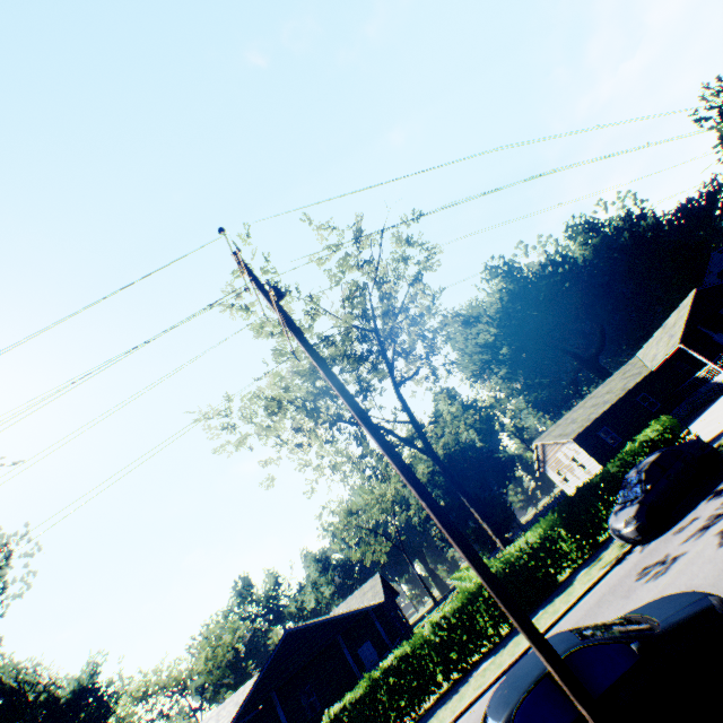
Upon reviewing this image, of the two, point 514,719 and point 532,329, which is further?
point 532,329

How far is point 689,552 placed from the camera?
30.5 ft

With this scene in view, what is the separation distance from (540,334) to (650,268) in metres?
19.0

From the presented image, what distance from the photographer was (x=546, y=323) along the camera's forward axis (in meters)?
55.7

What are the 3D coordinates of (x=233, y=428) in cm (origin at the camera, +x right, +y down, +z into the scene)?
(-799, 419, 2252)

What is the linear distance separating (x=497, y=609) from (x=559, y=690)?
1301 centimetres

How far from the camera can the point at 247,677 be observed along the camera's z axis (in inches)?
3088

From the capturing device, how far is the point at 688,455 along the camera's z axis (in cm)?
1323

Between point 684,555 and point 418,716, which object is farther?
point 418,716

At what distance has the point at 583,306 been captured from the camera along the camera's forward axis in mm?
55469

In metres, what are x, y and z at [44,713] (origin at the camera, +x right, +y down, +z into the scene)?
(-49.58, 55.06, 56.56)

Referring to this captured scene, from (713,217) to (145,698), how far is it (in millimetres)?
143642

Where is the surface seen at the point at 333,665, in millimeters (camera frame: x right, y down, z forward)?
(-2029, 22318, 26500)

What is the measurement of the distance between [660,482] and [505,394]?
52.3 meters

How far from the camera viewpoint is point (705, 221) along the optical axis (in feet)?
235

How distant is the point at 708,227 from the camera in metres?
71.1

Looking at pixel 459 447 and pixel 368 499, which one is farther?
pixel 368 499

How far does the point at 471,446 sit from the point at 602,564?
49.1 metres

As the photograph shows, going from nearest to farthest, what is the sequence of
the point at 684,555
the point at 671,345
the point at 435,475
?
the point at 684,555 → the point at 671,345 → the point at 435,475

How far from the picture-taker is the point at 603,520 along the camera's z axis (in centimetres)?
1655

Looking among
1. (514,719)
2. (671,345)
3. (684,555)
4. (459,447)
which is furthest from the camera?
(459,447)

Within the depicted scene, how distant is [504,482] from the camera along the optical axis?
2447 inches

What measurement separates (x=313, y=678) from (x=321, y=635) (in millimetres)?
6156
